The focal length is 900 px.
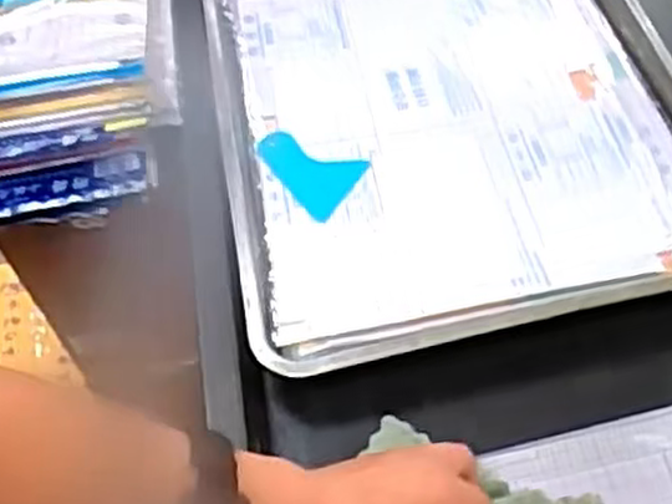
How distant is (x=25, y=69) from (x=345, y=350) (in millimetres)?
358

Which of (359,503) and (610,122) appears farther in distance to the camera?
(610,122)

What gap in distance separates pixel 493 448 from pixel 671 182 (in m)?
0.26

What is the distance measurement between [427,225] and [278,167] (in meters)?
0.14

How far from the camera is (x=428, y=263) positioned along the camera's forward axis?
659mm

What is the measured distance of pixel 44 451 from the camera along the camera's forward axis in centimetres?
38.6

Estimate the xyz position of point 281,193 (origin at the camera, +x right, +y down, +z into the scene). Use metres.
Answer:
(-0.041, -0.046, 0.719)

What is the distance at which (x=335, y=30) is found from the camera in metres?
0.84

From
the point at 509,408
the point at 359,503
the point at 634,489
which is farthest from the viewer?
the point at 509,408

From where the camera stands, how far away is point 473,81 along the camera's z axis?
29.71 inches

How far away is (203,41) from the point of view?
0.82m

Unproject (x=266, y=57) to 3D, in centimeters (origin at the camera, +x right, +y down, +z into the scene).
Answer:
(-6.0, -17.2, 80.5)

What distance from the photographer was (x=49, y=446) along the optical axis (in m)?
0.39

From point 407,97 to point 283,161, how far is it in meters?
0.12

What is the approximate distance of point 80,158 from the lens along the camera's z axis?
2.258 ft

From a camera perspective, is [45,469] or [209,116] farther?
[209,116]

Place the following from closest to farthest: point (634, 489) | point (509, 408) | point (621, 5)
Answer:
1. point (634, 489)
2. point (509, 408)
3. point (621, 5)

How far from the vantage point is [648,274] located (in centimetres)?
63.5

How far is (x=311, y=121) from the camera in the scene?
76.3 centimetres

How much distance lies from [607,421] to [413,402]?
13.7 cm

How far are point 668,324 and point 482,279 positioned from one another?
0.15 metres

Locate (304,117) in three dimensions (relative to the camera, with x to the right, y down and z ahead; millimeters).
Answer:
(-26, -114, 766)

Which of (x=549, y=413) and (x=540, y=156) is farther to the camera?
(x=540, y=156)
